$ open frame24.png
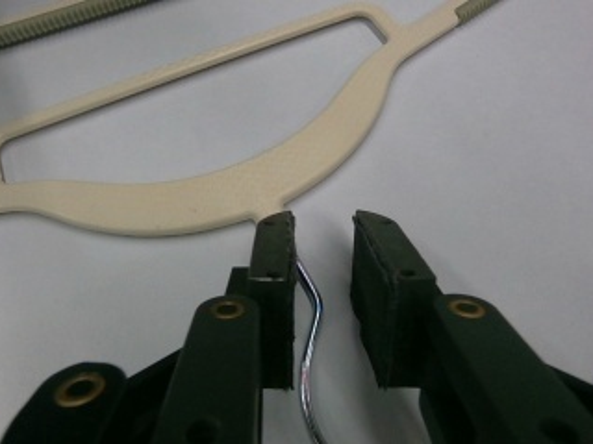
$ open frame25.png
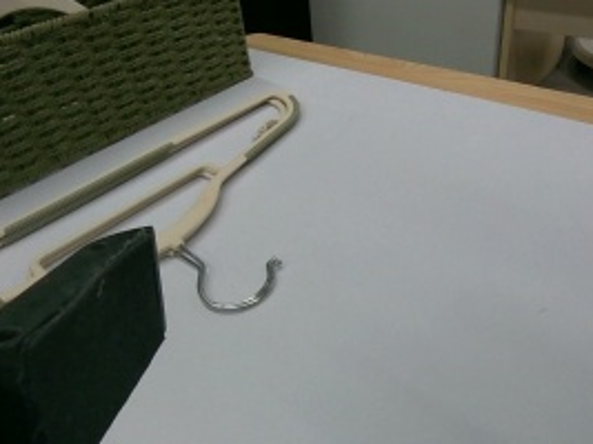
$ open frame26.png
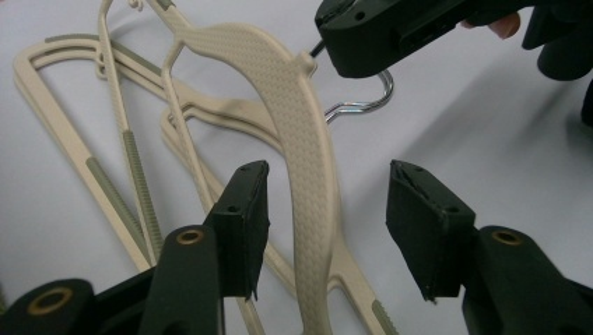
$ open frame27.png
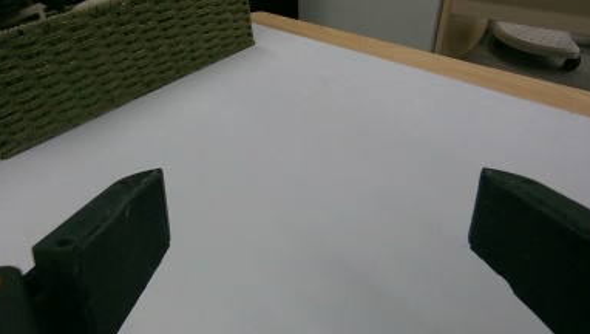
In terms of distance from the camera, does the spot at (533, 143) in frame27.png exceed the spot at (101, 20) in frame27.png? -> No.
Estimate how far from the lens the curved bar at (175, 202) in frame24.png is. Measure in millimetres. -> 120
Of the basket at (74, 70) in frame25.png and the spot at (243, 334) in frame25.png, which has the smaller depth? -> spot at (243, 334) in frame25.png
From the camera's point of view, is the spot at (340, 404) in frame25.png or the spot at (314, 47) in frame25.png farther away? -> spot at (314, 47) in frame25.png
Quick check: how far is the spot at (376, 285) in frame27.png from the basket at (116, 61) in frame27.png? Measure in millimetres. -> 384
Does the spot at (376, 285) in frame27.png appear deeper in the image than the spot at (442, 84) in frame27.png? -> No.
